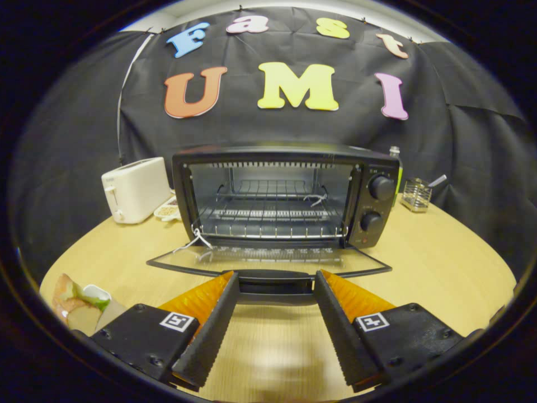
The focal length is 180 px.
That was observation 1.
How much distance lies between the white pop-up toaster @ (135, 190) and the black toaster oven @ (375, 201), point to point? Around 53.1 cm.
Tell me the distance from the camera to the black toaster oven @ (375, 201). Its depth is about 24.9 cm.
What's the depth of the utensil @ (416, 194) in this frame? Around 43.2 cm.
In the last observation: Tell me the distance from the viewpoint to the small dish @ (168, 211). 46.4 cm, roughly.
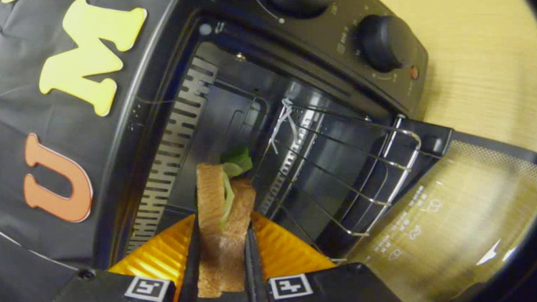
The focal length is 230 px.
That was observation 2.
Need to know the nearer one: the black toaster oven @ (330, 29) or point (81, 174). The black toaster oven @ (330, 29).
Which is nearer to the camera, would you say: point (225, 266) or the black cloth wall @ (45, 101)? Point (225, 266).
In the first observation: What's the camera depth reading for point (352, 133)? Depth: 70.6 cm.
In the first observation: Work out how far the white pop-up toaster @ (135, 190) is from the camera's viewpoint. About 38.5 cm from the camera.
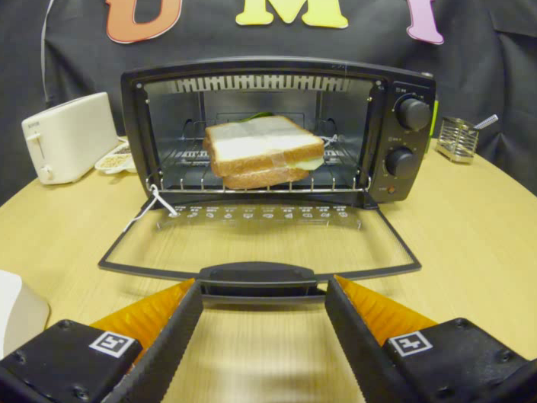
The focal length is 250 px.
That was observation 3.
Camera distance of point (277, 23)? That's 58.2 cm.
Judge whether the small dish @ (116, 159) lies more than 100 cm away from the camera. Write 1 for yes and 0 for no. 0
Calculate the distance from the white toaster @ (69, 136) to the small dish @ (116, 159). About 12.0 cm.
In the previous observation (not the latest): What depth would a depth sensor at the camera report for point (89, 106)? Depth: 52.0 cm.
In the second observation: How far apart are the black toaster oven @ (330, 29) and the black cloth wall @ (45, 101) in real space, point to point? ~82.1 cm
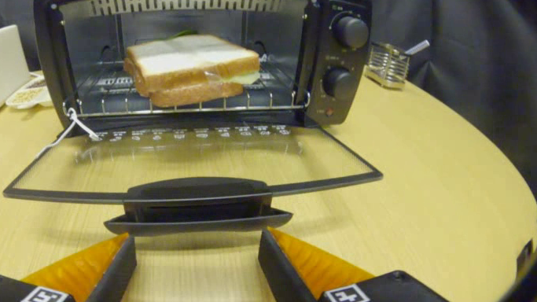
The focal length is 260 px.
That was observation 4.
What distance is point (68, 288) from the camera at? 6.6 cm or so.
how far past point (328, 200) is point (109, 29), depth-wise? It's 6.6 cm deeper.
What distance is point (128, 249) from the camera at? I'd estimate 11.8 cm.
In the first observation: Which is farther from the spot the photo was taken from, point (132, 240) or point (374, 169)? Point (132, 240), it's more distant.
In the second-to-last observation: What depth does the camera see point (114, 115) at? 70.1 cm.
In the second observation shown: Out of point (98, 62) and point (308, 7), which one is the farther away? It would be point (98, 62).
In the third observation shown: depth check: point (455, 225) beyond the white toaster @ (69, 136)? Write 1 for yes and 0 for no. 0
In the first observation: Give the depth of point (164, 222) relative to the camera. 43.6 cm from the camera.
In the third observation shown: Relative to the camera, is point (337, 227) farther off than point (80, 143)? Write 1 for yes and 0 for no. 0
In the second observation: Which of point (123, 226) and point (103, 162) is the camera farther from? That's point (103, 162).
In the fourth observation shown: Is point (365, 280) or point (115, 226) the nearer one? Point (365, 280) is the nearer one.
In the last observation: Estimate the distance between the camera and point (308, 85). I'd say 27.6 cm.
